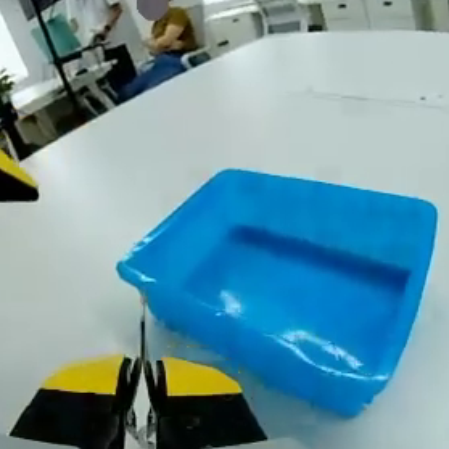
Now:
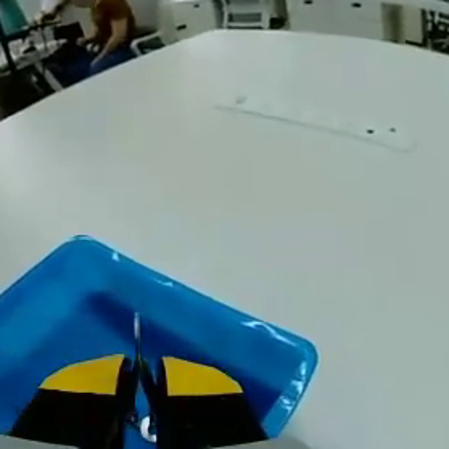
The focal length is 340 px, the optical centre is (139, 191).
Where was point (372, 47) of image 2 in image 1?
[410, 35]
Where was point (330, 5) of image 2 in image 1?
[363, 6]
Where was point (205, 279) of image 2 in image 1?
hidden
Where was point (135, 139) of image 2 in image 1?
[225, 123]
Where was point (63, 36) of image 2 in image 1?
[113, 56]
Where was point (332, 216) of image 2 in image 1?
[407, 157]
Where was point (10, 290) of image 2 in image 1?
[173, 214]
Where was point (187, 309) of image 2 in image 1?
[330, 205]
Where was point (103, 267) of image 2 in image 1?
[248, 194]
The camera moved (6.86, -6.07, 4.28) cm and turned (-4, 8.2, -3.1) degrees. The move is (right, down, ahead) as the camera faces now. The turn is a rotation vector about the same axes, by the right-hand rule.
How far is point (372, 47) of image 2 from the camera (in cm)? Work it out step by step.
Match in image 1: (410, 35)
Lens distortion: too large to triangulate
Depth ≈ 62.0 cm
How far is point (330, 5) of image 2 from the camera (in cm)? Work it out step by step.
Match in image 1: (363, 6)
Lens distortion: too large to triangulate
Depth ≈ 186.6 cm
